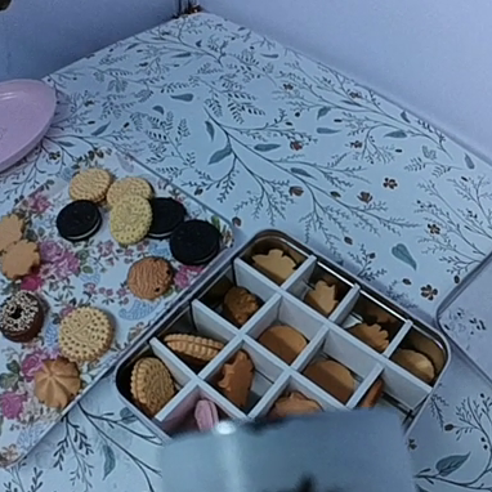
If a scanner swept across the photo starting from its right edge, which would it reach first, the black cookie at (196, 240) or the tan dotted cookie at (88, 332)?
the black cookie

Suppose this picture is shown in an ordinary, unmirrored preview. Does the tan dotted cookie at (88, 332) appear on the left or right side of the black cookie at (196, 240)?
left

